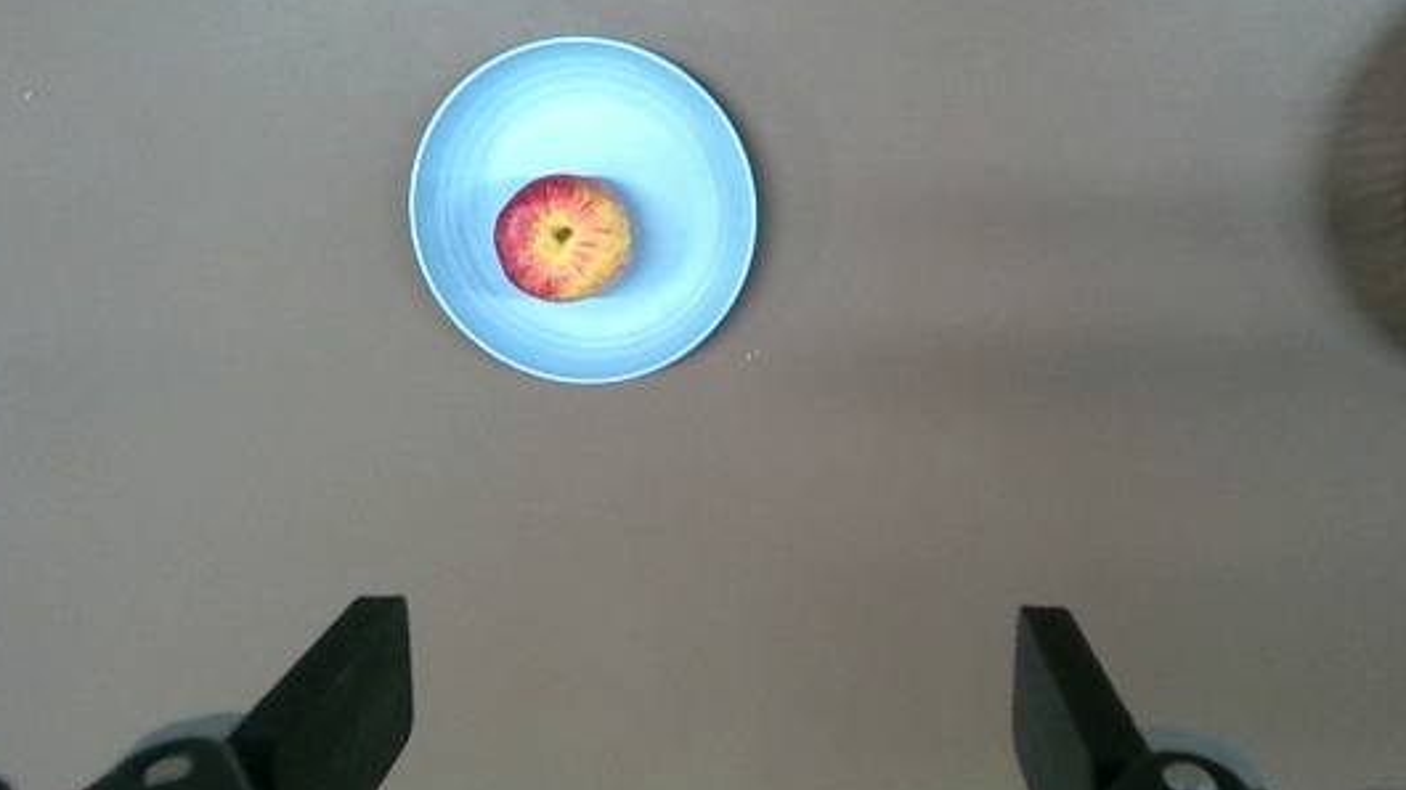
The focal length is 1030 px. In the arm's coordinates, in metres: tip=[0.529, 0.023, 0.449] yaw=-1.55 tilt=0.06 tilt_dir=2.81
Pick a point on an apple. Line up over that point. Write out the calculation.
Apple: at (563, 231)
Spot straight below the gripper: (779, 271)
Error right in the picture ≈ -0.113 m
Error up in the picture ≈ 0.032 m
Picture right, in the arm's axes = (cos(yaw), sin(yaw)) = (cos(-1.55), sin(-1.55)) = (0.021, -1.000)
Picture up, in the arm's axes = (-sin(yaw), cos(yaw)) = (1.000, 0.021)
Move = error right × picture right + error up × picture up = -0.113 × (0.021, -1.000) + 0.032 × (1.000, 0.021) = (0.030, 0.114) m
Goal = tip + move = (0.529, 0.023) + (0.030, 0.114) = (0.559, 0.137) m
Length of the move = √(0.030² + 0.114²) = 0.118 m
Lined up before moving (within 0.02 m)? 0.118 ≥ 0.02, so no
